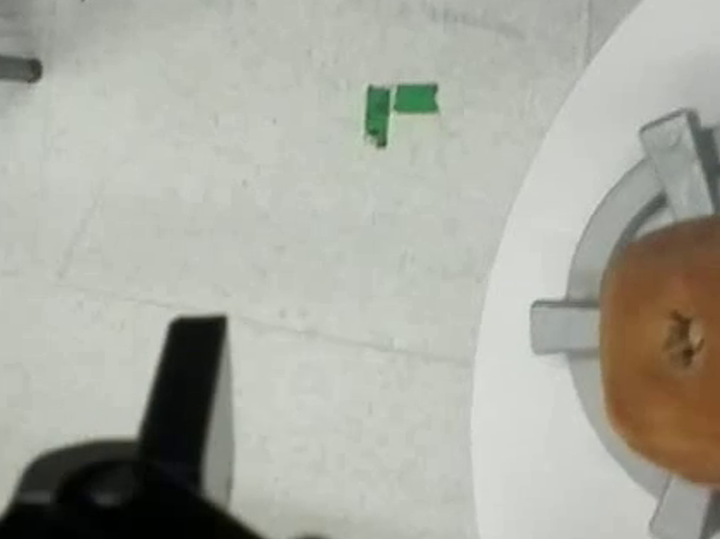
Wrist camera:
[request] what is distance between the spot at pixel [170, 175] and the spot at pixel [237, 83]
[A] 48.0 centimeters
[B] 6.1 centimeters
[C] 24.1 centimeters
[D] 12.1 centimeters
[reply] [D] 12.1 centimeters
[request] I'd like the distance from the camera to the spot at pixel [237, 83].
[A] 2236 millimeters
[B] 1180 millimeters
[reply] [B] 1180 millimeters
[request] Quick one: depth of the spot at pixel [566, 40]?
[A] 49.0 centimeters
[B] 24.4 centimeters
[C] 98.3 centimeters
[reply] [C] 98.3 centimeters
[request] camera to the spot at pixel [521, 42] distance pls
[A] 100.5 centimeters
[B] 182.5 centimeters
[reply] [A] 100.5 centimeters
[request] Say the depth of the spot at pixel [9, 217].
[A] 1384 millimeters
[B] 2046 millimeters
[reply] [A] 1384 millimeters
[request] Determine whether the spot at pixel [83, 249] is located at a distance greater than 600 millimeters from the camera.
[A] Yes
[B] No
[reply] [A] Yes
